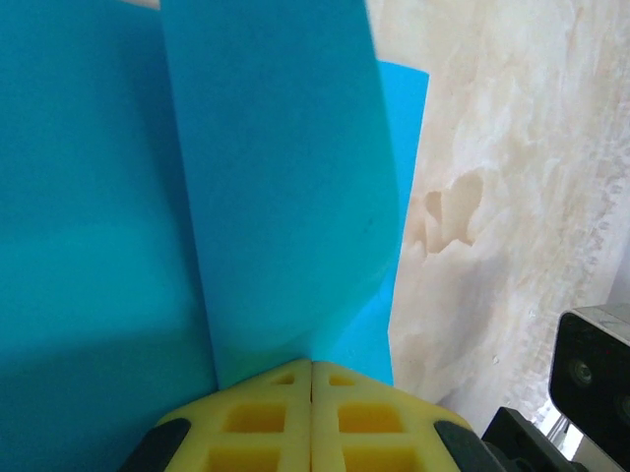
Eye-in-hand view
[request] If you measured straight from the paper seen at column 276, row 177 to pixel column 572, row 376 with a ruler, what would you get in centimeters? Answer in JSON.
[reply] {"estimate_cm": 13}
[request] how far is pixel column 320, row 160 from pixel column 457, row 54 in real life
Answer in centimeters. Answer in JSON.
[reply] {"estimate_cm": 6}
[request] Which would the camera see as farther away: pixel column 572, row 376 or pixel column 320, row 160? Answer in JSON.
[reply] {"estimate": "pixel column 572, row 376"}
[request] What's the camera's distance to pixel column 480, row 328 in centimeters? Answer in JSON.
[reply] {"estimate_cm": 18}
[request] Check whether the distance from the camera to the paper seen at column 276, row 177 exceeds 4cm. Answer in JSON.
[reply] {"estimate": true}
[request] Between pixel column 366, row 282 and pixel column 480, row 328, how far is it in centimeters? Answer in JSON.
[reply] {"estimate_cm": 11}
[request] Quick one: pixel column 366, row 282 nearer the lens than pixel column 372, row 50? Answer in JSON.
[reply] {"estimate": false}
